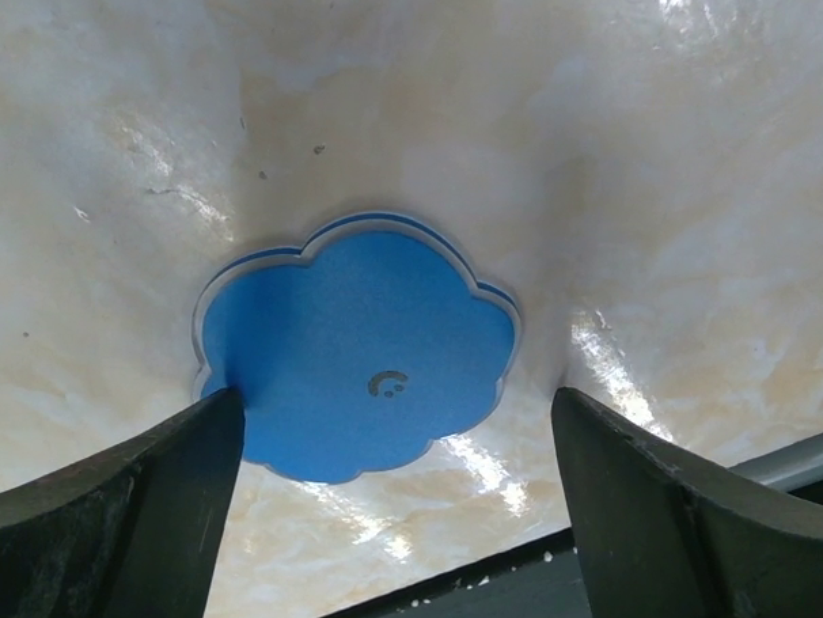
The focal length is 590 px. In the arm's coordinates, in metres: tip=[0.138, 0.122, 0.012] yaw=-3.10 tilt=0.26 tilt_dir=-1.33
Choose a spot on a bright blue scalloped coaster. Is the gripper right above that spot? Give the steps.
Bright blue scalloped coaster: pixel (359, 333)
Where the gripper would land: (398, 392)
Gap right in the picture ~ -0.009 m
Gap up in the picture ~ 0.019 m
Picture right, in the arm's axes = (cos(yaw), sin(yaw)) = (cos(-3.10), sin(-3.10)) = (-0.999, -0.042)
Picture up, in the arm's axes = (-sin(yaw), cos(yaw)) = (0.042, -0.999)
Move = gap right * picture right + gap up * picture up = -0.009 * (-0.999, -0.042) + 0.019 * (0.042, -0.999) = (0.010, -0.019) m
New position = tip + move = (0.138, 0.122) + (0.010, -0.019) = (0.148, 0.103) m
Distance to move = sqrt(0.010**2 + (-0.019)**2) = 0.021 m
Lined up (within 0.02 m)? 0.021 >= 0.02, so no
